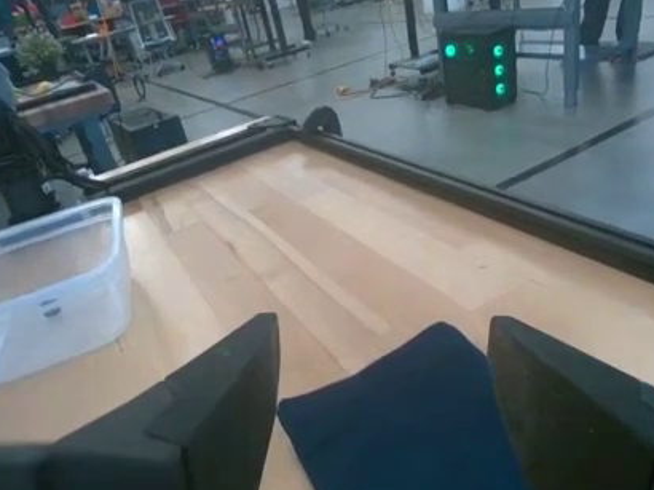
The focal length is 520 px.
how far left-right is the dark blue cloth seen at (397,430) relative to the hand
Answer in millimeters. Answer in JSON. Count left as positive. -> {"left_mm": -15}
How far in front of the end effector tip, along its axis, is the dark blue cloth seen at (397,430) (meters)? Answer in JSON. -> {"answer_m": 0.106}
